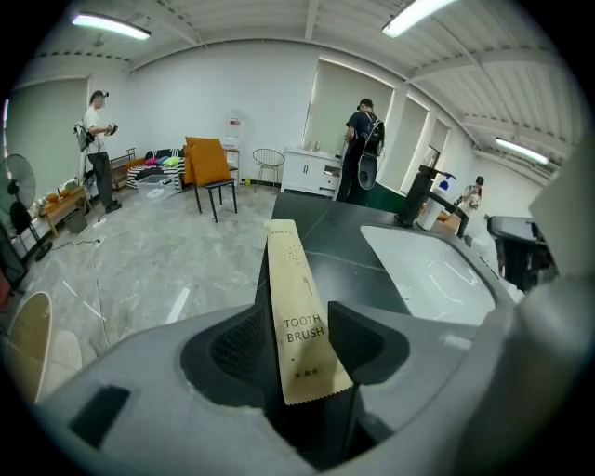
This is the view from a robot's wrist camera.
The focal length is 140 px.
How much deeper does point (365,169) sit in the image than the tan paper toothbrush packet at (295,317) (m)? Reply in plain English. Answer: 1.61 meters more distance.
For my depth test, please say which of point (272,202) and point (218,273) is the farther object. Reply in plain English. Answer: Farther: point (272,202)
Say the depth of point (185,156). (in m) Reply in plain English. Answer: Somewhere near 1.07 meters.
